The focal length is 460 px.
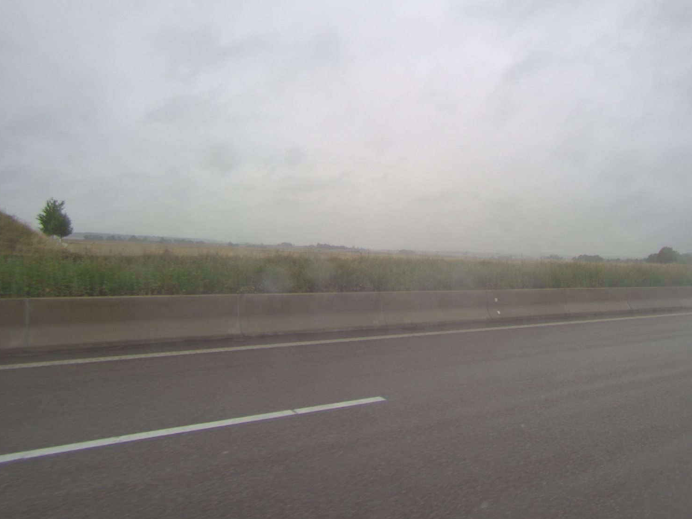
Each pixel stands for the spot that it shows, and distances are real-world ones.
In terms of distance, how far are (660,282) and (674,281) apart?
1.45 meters

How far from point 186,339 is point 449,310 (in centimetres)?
667

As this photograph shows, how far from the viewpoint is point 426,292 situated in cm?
1190

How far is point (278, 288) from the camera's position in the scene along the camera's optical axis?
10061 mm

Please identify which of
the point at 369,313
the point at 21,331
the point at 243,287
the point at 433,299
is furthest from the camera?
the point at 433,299

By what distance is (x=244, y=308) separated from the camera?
371 inches

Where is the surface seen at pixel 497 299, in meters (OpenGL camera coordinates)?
(4.41, -1.10, -13.17)

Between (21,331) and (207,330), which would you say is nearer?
(21,331)

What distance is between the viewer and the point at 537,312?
13677 mm

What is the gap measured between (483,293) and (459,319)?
4.07 feet

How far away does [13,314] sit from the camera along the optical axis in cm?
757

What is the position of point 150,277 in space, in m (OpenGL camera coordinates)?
(-3.81, -0.35, -9.04)

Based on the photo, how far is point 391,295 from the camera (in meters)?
11.3

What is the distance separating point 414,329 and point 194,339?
4.61 meters

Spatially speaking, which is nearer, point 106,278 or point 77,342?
point 77,342

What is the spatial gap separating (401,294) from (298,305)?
2.78 meters

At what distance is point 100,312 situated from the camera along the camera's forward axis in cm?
820

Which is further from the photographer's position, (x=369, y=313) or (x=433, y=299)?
(x=433, y=299)

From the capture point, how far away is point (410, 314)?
451 inches

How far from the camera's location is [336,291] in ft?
34.6

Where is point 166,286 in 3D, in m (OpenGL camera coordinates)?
(-3.58, -0.53, -9.21)

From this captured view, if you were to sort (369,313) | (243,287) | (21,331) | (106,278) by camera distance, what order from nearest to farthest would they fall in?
(21,331)
(106,278)
(243,287)
(369,313)

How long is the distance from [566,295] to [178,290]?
38.9ft
